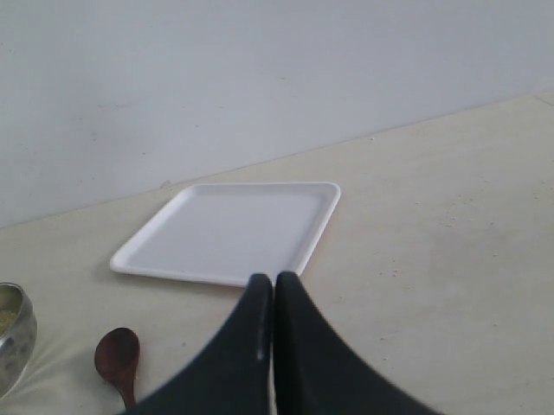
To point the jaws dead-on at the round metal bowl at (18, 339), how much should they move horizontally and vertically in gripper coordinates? 23.2 centimeters to the left, 19.5 centimeters down
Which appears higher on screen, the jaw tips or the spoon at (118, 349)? the jaw tips
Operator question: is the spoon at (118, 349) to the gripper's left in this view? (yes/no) yes
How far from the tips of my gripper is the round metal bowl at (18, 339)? 37.7 centimeters
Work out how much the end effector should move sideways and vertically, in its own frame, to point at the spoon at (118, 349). 14.0 centimeters to the left, 20.2 centimeters down
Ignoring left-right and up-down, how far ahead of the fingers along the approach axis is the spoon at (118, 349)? 21.7 centimeters
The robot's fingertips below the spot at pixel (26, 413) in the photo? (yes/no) no
